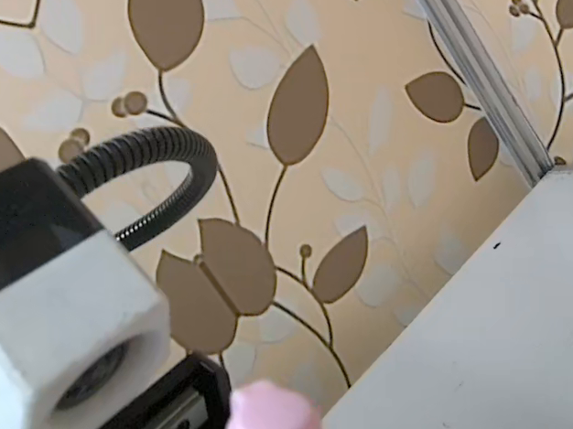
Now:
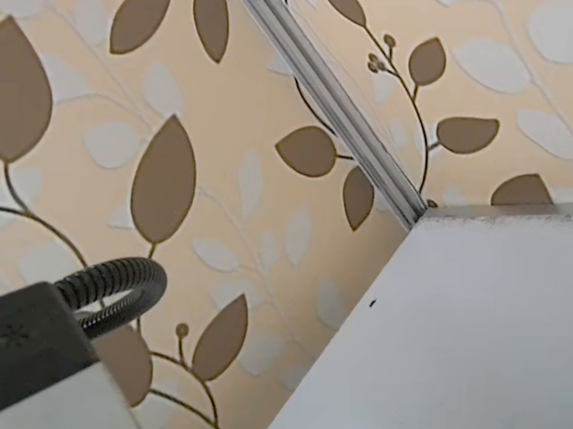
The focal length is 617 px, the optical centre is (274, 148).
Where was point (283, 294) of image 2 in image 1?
[403, 232]
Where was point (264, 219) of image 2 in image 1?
[390, 157]
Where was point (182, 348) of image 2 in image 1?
[304, 267]
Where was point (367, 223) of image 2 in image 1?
[490, 175]
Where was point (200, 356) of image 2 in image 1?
[321, 278]
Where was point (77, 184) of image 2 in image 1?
[221, 99]
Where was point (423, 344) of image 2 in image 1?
[556, 279]
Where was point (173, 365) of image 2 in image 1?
[295, 282]
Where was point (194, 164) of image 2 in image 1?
[327, 94]
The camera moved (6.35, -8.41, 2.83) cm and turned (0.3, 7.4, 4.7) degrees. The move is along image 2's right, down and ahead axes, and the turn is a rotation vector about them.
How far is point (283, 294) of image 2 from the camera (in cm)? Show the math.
Match in image 1: (403, 232)
Lens distortion: small, but non-square pixels can throw off triangulation
Depth by eye ≈ 84.6 cm
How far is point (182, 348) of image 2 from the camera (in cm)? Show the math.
Match in image 1: (304, 267)
Lens distortion: small, but non-square pixels can throw off triangulation
Depth by eye ≈ 77.5 cm
